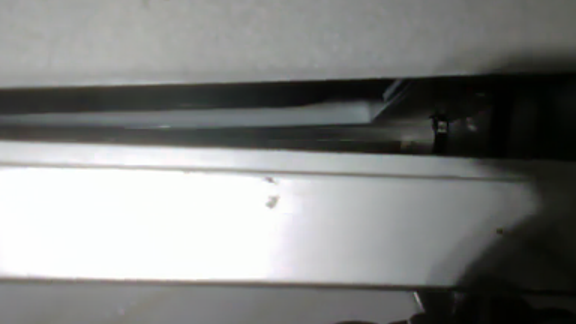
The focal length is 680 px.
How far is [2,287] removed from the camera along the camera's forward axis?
1.365 ft

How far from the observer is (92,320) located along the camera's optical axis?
16.37 inches

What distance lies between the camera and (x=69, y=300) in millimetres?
416

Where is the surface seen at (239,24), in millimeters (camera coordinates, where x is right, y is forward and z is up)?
(-9, 132, 27)

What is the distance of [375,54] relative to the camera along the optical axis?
0.131m

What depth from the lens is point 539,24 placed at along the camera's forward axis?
129 mm

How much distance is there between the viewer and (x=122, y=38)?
133 millimetres

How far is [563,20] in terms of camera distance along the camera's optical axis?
5.07 inches

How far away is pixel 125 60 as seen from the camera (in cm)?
13.3

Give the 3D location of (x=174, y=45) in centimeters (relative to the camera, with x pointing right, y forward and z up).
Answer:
(-2.2, 13.3, 2.2)

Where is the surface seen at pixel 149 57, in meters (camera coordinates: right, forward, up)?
(-0.026, 0.133, 0.020)

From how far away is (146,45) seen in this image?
5.23 inches
